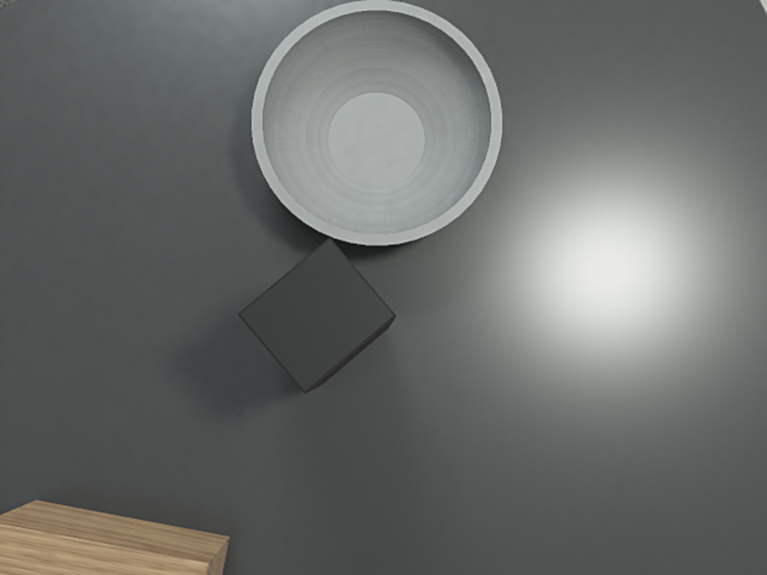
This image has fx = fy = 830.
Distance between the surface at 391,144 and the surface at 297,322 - 14.1cm
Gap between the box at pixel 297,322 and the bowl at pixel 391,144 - 1.0cm
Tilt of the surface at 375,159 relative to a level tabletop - 0°
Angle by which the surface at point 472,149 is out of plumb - 38°
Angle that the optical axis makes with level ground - 85°
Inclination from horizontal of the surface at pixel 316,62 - 47°
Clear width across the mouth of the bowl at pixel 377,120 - 9.7cm
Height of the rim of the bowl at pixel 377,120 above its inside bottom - 3.0cm
